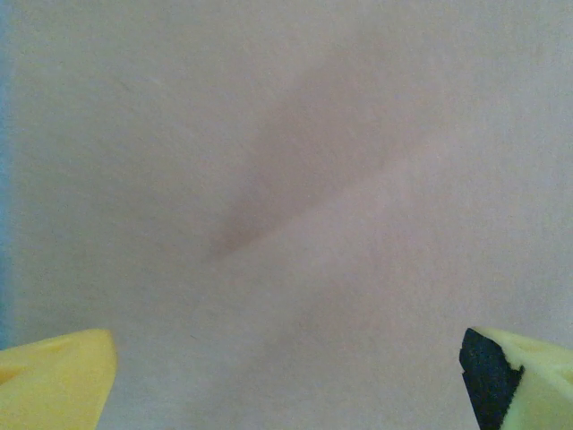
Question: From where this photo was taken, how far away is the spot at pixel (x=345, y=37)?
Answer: Around 12.9 cm.

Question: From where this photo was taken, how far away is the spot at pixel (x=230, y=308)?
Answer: Around 12.3 cm.

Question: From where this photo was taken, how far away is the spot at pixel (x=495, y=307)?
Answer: Around 18.7 cm.

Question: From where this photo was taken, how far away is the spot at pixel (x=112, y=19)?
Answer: Around 9.8 cm.

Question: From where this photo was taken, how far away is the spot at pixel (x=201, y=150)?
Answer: Around 11.2 cm.

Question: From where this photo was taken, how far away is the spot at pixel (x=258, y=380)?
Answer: Around 13.1 cm.

